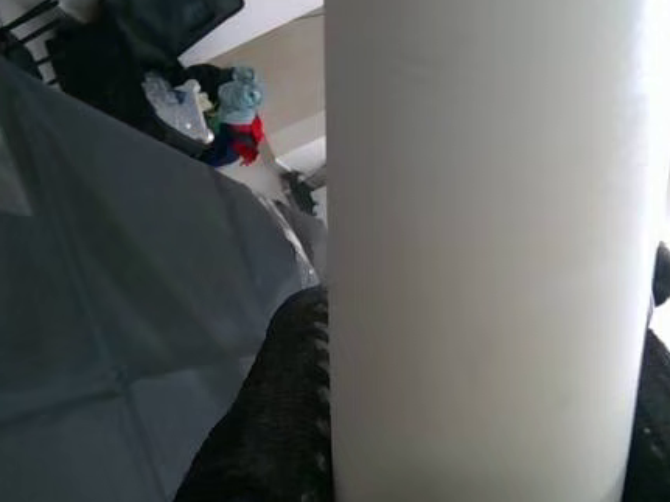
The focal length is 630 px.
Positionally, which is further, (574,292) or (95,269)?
(95,269)

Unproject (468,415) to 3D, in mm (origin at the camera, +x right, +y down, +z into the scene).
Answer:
(11, 14, 52)

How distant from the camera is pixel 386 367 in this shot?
0.178 feet

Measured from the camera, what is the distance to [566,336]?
2.06 inches

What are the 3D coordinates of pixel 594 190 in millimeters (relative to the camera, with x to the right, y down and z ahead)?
(22, -5, 52)

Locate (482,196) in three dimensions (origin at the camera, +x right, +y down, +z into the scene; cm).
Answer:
(1.2, -0.4, 5.2)

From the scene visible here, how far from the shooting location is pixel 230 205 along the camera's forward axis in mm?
445

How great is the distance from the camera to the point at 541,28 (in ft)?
0.167

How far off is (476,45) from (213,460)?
4.3cm

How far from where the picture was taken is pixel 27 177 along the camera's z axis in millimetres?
241

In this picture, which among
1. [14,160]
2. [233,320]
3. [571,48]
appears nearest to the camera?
[571,48]

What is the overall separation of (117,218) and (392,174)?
0.843 ft

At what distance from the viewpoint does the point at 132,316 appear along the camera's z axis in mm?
269

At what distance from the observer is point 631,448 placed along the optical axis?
5.8 cm

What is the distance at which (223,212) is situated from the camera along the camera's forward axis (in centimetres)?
42.5

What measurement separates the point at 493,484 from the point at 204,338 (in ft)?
0.931

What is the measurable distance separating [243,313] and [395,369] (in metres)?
0.340

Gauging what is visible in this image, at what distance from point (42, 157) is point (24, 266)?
0.187ft

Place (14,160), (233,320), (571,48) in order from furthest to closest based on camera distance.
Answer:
(233,320), (14,160), (571,48)

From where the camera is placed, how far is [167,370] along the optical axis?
0.908 feet

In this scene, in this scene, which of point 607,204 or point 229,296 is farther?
point 229,296

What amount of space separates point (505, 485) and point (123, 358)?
22.2cm

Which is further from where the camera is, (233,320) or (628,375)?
(233,320)
